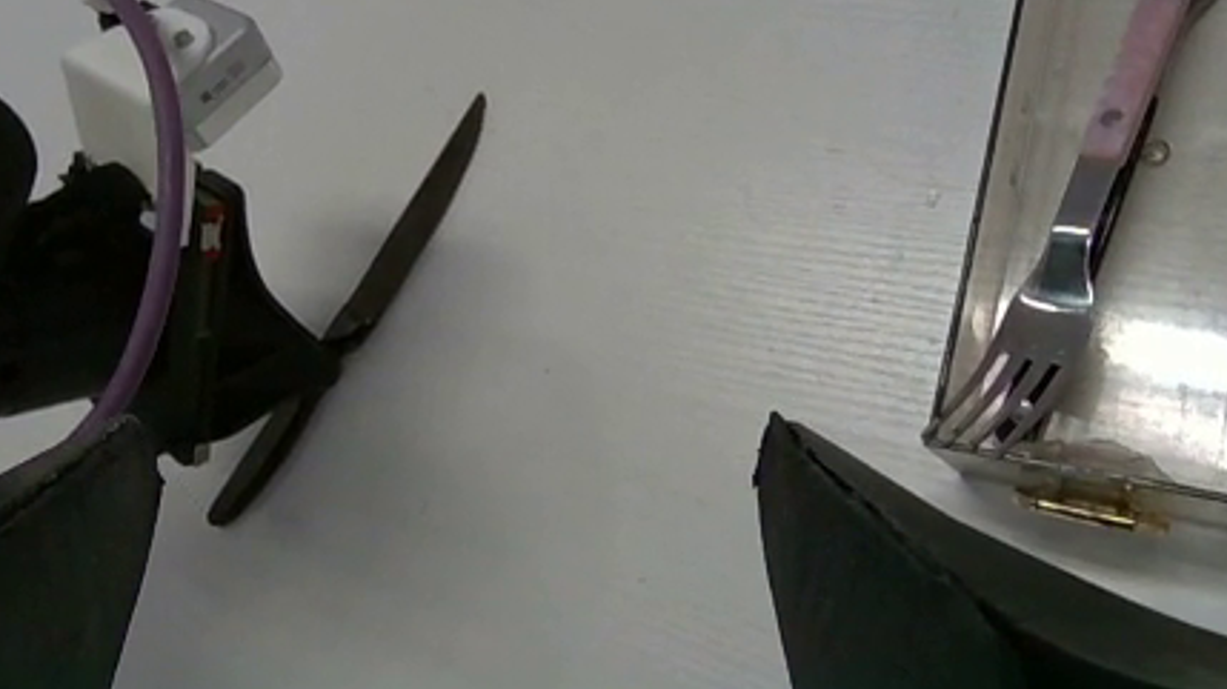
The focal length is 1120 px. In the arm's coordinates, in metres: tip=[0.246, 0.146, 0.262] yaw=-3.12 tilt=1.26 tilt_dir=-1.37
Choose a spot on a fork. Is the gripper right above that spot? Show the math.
Fork: pixel (1013, 387)
Where the gripper would land: (858, 594)
Offset right in the picture ≈ 0.056 m
Offset up in the picture ≈ 0.053 m
Picture right, in the arm's axes = (cos(yaw), sin(yaw)) = (cos(-3.12), sin(-3.12)) = (-1.000, -0.022)
Picture up, in the arm's axes = (-sin(yaw), cos(yaw)) = (0.022, -1.000)
Move = offset right * picture right + offset up * picture up = 0.056 * (-1.000, -0.022) + 0.053 * (0.022, -1.000) = (-0.055, -0.054) m
Target = tip + move = (0.246, 0.146) + (-0.055, -0.054) = (0.191, 0.092) m
Distance to move = sqrt((-0.055)^2 + (-0.054)^2) = 0.077 m
Lined up (within 0.02 m)? 0.077 >= 0.02, so no
